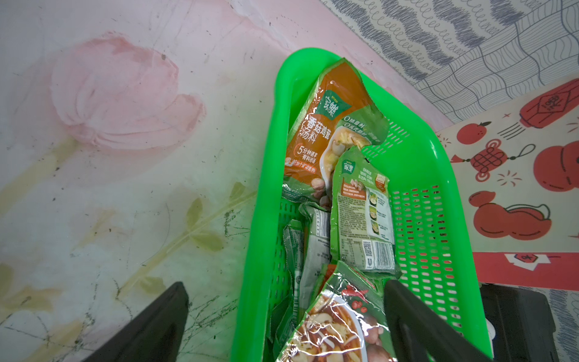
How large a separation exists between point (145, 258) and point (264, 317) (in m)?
0.114

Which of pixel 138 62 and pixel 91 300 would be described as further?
pixel 138 62

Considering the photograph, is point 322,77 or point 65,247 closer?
point 65,247

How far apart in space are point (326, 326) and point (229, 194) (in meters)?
0.141

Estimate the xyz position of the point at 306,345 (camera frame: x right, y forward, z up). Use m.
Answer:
(0.014, 0.169, -0.125)

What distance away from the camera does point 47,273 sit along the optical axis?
0.430ft

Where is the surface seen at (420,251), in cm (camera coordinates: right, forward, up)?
(16.7, 26.6, -8.5)

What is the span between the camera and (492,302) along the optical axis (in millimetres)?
405

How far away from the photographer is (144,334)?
2.65 inches

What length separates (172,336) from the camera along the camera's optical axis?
0.276 feet

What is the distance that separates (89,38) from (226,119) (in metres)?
0.128

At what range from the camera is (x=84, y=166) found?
0.153m

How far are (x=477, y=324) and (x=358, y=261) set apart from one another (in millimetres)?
128

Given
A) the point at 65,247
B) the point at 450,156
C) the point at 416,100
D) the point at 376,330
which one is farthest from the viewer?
the point at 416,100

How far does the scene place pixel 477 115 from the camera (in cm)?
32.3

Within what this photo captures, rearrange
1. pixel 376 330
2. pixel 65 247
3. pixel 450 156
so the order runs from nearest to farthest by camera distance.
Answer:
pixel 65 247 → pixel 376 330 → pixel 450 156

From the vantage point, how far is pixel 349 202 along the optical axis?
0.248 meters

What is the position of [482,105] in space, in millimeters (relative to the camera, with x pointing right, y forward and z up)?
(549, 587, 203)

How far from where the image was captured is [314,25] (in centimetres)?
35.6

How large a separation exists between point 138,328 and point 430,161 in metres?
0.323

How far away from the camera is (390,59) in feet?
1.658

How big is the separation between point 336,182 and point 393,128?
0.324 ft
